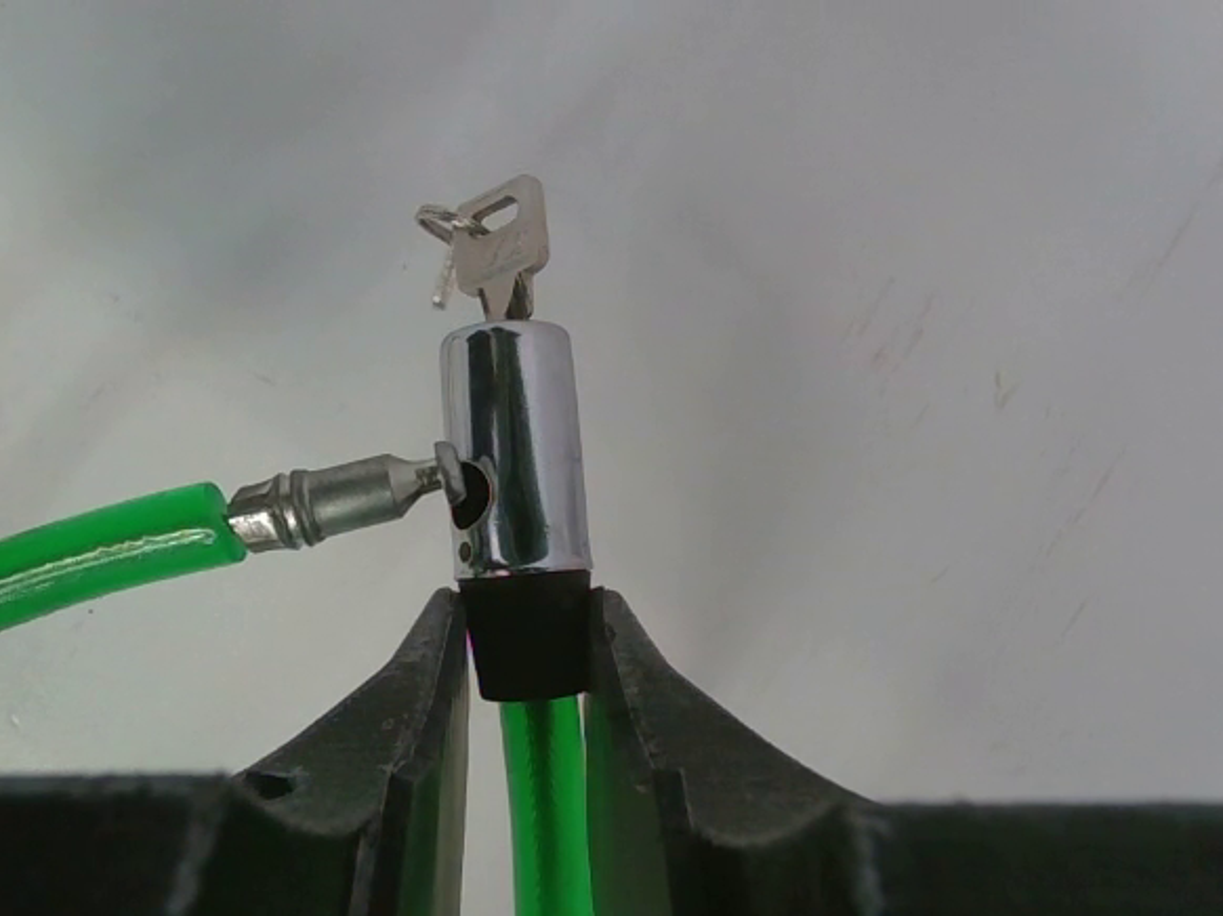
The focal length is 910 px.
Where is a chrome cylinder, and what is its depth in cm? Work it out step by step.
Position in the image: (505, 358)
Endpoints: (504, 323), (523, 572)
Size in pixels = √((523 - 504)² + (572 - 323)²) = 250 px
True size ≈ 3.8 cm
Distance = focal length × true size / size in pixels = 910 × 3.8 / 250 = 13.8 cm
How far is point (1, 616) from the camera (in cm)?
12.9
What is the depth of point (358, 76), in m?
0.236
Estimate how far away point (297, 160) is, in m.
0.233
